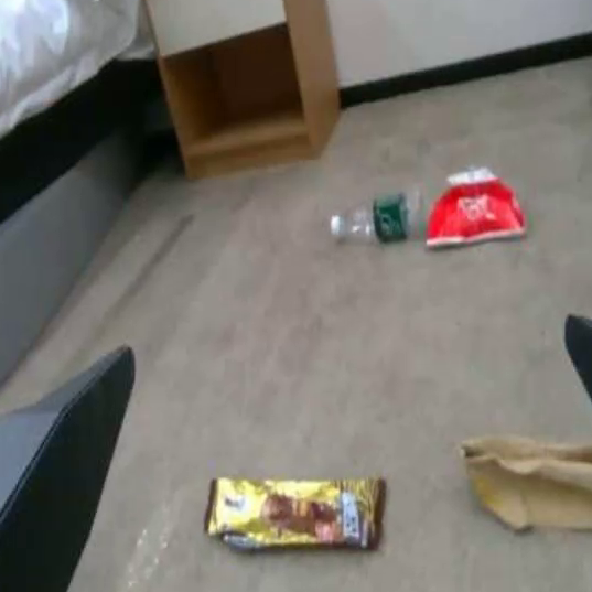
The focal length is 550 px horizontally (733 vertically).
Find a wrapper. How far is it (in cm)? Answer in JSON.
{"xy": [296, 513], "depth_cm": 60.0}
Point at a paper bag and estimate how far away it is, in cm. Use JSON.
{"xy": [552, 485], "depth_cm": 51.6}
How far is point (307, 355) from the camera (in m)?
0.836
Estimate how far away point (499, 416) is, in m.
0.644
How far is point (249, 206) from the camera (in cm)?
132.6
